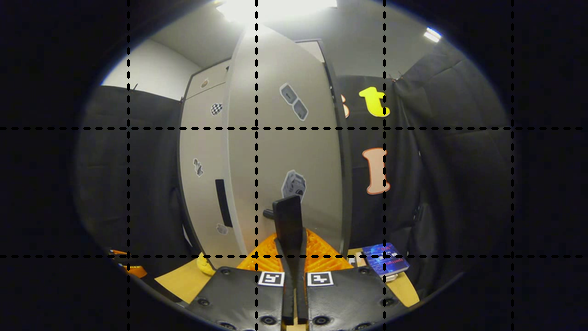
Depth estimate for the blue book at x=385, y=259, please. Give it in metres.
0.465 m
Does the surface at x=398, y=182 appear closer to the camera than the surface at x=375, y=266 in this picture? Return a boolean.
False
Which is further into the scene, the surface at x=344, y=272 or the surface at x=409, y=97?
The surface at x=409, y=97
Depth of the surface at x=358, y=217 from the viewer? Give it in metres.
0.824 m
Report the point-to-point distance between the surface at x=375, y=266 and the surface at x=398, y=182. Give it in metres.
0.614 m
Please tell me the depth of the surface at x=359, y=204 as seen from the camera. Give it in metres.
0.818 m
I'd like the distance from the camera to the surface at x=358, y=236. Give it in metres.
0.823 m
